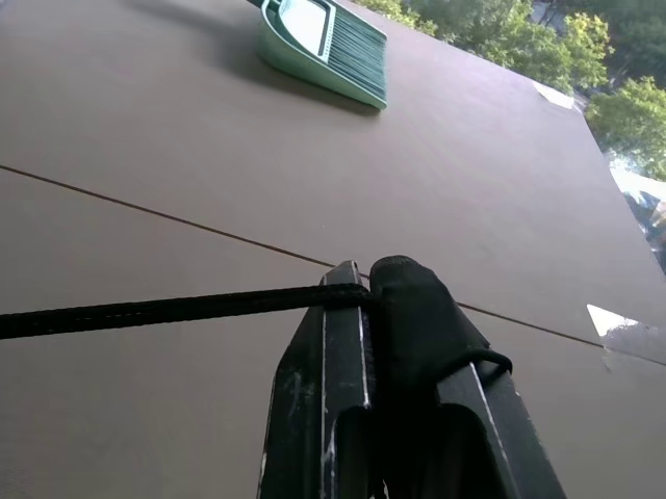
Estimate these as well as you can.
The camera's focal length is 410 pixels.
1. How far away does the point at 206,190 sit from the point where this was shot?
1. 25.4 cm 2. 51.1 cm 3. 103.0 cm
1
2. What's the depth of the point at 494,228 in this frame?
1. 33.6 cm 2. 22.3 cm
1
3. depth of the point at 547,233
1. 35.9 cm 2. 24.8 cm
1
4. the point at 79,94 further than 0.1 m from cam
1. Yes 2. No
1
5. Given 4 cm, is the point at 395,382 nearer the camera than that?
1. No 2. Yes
1
